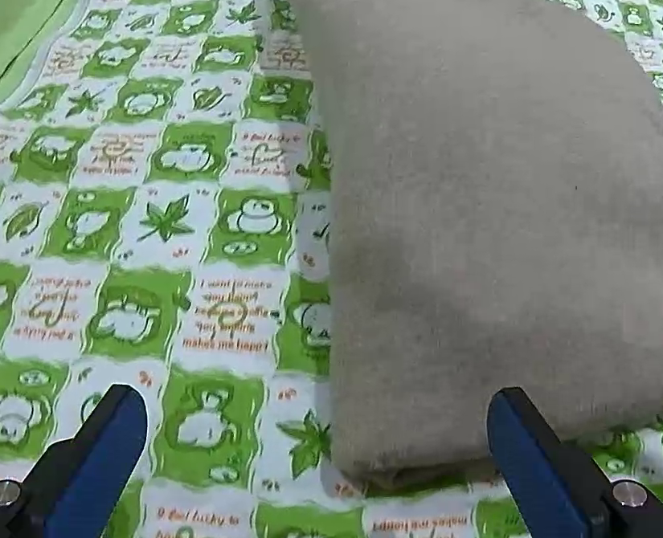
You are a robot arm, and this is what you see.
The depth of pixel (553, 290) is 7 in.
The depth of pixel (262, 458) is 7 in.
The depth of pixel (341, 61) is 10 in.
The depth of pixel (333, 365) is 8 in.
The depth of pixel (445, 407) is 7 in.
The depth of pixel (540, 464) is 3 in.
